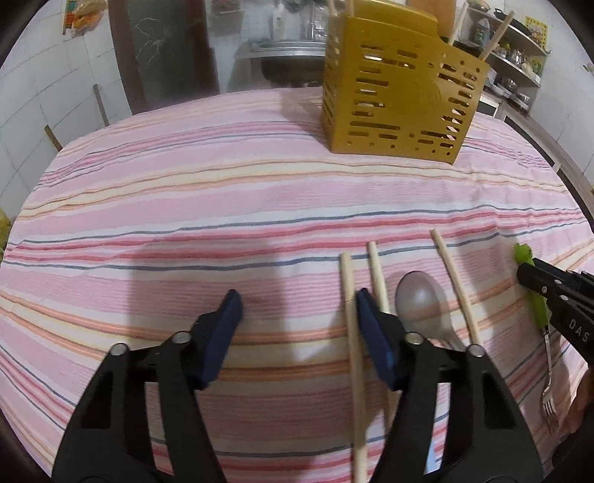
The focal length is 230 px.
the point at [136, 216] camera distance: 15 cm.
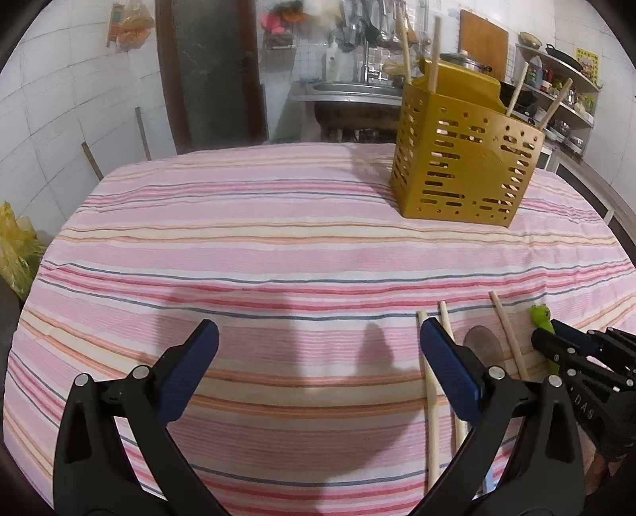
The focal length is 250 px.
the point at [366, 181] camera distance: 28 cm.
